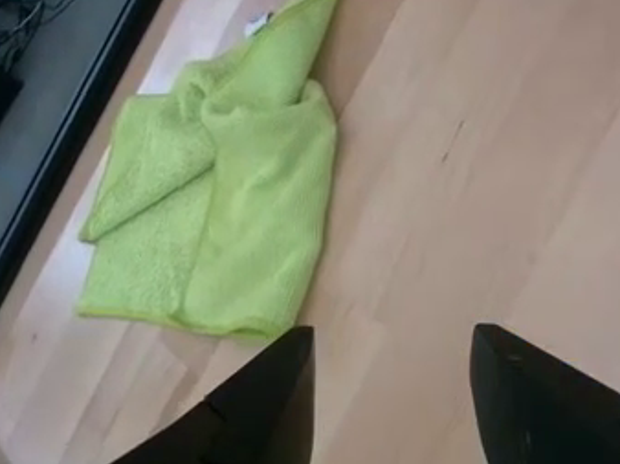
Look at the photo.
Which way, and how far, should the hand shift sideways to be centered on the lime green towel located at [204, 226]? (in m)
0.09 m to the left
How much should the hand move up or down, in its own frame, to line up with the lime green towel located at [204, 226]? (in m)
0.05 m down
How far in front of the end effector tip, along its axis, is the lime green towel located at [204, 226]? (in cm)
26 cm
